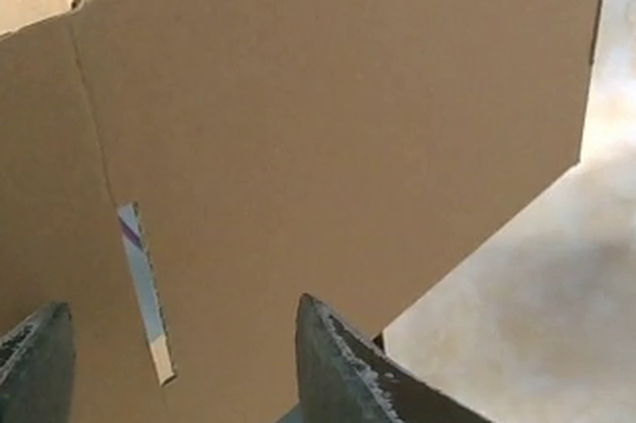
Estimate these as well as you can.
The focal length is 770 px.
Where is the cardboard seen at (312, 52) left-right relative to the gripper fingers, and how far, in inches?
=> Measured sideways from the fingers, the position of the cardboard seen at (312, 52) is 1.1 inches to the right.
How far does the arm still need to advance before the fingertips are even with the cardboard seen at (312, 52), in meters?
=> The gripper's remaining advance to be level with the cardboard seen at (312, 52) is 0.057 meters.
